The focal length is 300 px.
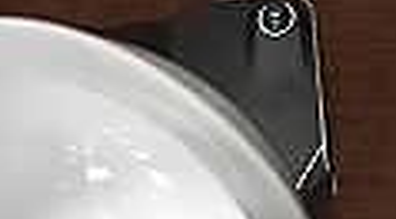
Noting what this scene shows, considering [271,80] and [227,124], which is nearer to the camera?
[227,124]

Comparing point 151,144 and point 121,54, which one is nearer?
point 121,54

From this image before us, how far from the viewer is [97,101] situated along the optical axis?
15.5 centimetres

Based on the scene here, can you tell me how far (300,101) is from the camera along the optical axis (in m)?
0.42

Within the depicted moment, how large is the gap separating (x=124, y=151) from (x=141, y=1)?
2.282 feet

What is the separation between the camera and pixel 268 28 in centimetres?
45.1

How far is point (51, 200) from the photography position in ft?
0.56

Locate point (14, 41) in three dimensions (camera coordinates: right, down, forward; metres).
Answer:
(-0.075, -0.028, 0.131)

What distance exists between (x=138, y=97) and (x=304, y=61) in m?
0.35

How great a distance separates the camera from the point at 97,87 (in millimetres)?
143

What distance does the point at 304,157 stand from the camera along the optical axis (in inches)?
15.59

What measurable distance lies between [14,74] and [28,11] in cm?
87.3

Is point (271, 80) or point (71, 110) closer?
point (71, 110)

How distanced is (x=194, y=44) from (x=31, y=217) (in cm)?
37.0

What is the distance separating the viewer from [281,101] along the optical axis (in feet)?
1.38

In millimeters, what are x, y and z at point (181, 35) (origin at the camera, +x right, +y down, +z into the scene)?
(-27, -124, 505)

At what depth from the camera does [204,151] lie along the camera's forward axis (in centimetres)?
12.9
